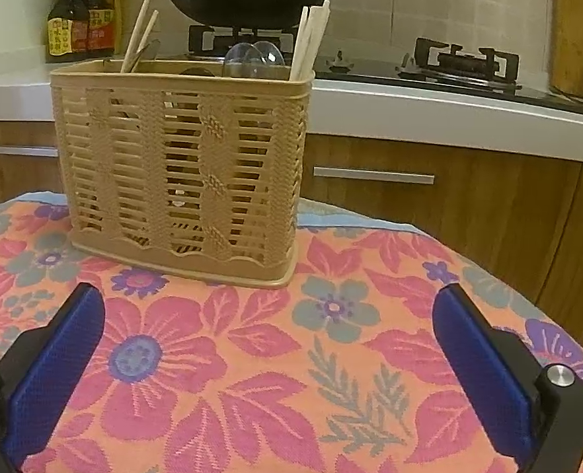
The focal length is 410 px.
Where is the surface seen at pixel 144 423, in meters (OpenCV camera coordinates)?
(-0.073, 0.098, 0.184)

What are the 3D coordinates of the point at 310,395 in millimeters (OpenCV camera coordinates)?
(11, 88, 213)

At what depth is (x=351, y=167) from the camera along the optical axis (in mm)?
470

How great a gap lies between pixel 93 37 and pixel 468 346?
979mm

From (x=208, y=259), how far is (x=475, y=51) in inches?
38.10

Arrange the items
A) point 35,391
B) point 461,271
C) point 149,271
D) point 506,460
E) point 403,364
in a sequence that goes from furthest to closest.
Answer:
1. point 461,271
2. point 149,271
3. point 403,364
4. point 506,460
5. point 35,391

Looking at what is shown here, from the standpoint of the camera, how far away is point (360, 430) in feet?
0.632

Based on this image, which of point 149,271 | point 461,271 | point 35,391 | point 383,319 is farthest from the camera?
point 461,271

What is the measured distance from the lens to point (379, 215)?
49.9 cm

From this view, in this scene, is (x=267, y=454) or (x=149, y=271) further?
(x=149, y=271)

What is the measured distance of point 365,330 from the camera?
26.0 cm

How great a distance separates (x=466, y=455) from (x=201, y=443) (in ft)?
0.437

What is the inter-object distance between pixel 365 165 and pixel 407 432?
33.5cm

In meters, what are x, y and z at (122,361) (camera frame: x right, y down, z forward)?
(-0.098, 0.076, 0.218)

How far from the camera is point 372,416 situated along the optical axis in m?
0.201

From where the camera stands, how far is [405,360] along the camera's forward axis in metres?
0.237

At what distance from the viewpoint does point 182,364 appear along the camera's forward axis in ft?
0.730

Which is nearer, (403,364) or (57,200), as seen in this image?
(403,364)

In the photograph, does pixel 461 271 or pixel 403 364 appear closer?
pixel 403 364

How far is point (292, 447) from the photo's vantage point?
0.182 metres

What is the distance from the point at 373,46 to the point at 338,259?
0.796m

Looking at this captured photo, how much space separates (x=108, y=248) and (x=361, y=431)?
23.0 cm

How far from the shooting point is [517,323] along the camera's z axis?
26.3cm
